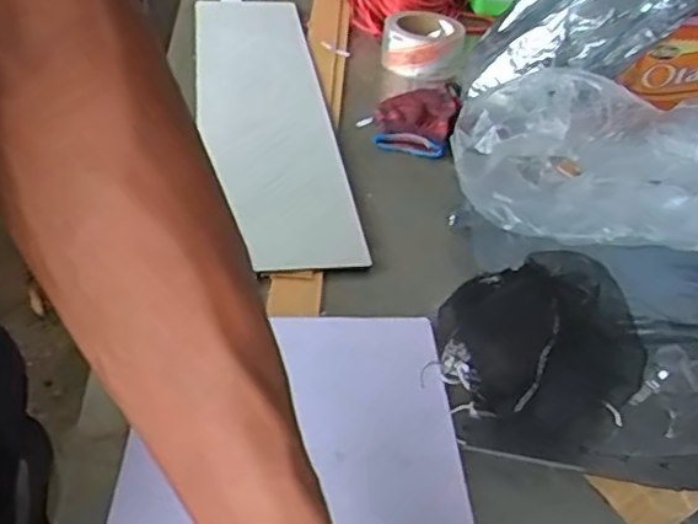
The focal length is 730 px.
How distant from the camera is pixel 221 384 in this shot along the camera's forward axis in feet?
0.808

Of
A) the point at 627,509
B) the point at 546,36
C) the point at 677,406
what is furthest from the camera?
the point at 546,36

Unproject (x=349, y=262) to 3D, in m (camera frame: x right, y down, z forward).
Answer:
(0.001, 0.001, 0.598)

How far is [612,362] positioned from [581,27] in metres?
0.422

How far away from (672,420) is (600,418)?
0.055 metres

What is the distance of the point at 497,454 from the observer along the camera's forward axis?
0.458 meters

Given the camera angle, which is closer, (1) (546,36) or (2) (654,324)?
(2) (654,324)

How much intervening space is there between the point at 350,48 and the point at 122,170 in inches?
30.51

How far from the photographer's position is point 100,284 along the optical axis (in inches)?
9.60

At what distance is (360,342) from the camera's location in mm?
514

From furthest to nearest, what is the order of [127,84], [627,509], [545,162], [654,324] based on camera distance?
[545,162] > [654,324] > [627,509] > [127,84]

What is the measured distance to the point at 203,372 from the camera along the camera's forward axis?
0.245 metres

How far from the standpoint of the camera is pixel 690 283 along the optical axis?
592 millimetres

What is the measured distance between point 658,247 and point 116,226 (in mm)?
465

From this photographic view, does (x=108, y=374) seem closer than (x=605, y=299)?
Yes

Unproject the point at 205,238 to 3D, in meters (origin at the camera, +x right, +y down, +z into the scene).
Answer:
(-0.049, -0.008, 0.250)

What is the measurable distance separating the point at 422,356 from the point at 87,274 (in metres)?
0.300

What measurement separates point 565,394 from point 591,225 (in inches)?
6.50

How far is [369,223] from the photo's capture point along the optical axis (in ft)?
2.135

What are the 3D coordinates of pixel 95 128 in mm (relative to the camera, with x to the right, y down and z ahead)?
(-81, -43, 235)

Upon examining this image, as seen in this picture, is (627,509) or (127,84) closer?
(127,84)

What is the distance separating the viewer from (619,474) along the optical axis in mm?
451

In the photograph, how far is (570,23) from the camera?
2.385ft
